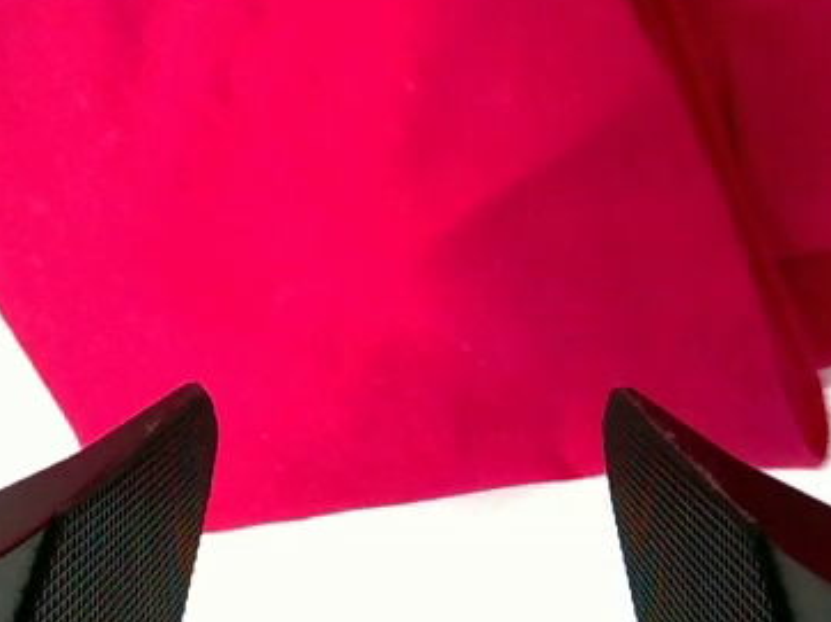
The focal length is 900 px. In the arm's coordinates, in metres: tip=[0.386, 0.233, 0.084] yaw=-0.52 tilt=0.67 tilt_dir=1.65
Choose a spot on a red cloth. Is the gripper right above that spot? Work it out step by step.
Red cloth: pixel (460, 90)
Where the gripper would land: (505, 309)
Gap right in the picture ≈ -0.010 m
Gap up in the picture ≈ 0.046 m
Picture right, in the arm's axes = (cos(yaw), sin(yaw)) = (cos(-0.52), sin(-0.52)) = (0.868, -0.497)
Picture up, in the arm's axes = (-sin(yaw), cos(yaw)) = (0.497, 0.868)
Move = gap right × picture right + gap up × picture up = -0.010 × (0.868, -0.497) + 0.046 × (0.497, 0.868) = (0.014, 0.045) m
Goal = tip + move = (0.386, 0.233) + (0.014, 0.045) = (0.400, 0.278) m
Distance to move = √(0.014² + 0.045²) = 0.047 m
Lined up (within 0.02 m)? 0.047 ≥ 0.02, so no
